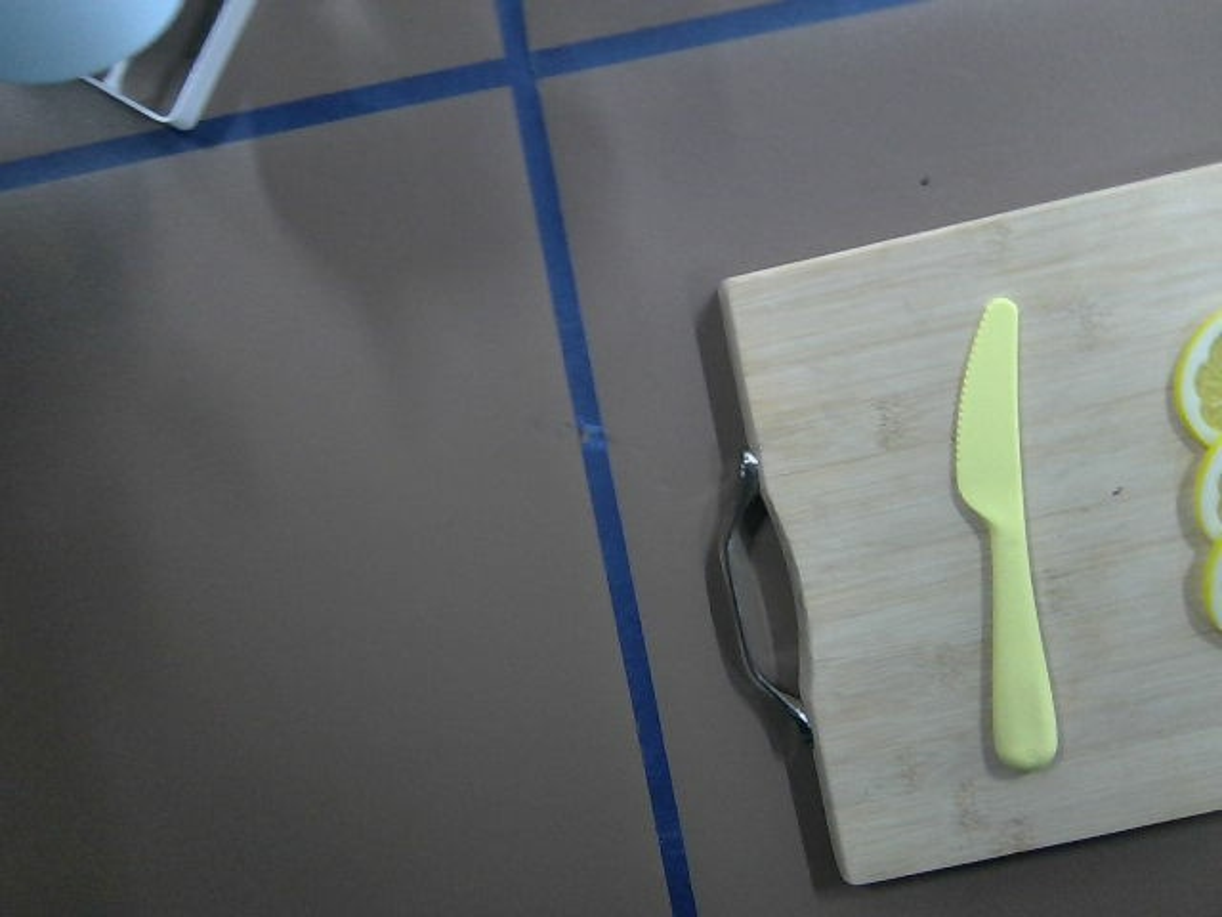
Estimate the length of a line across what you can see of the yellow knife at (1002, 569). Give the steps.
Actual span ≈ 16.5 cm
Edges: (980, 321), (1021, 768)
Span in the image = sqrt((1021 - 980)^2 + (768 - 321)^2) = 449 px
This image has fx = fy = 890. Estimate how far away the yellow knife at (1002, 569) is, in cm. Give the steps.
Distance = focal length * actual span / span in the image = 890 * 16.5 / 449 = 32.7 cm
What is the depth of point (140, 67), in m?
0.31
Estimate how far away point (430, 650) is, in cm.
33.9
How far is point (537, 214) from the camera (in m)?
0.32
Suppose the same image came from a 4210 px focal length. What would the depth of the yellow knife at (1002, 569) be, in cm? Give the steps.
Distance = focal length * actual span / span in the image = 4210 * 16.5 / 449 = 154.7 cm
